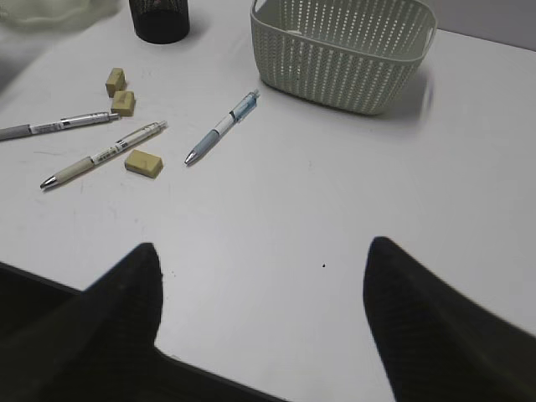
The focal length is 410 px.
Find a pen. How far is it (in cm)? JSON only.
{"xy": [153, 129], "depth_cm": 46.1}
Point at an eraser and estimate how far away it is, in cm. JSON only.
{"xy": [144, 163], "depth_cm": 42.3}
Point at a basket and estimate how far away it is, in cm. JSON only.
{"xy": [345, 54], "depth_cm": 44.0}
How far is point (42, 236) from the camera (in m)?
0.378
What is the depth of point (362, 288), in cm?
36.7
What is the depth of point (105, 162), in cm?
43.5
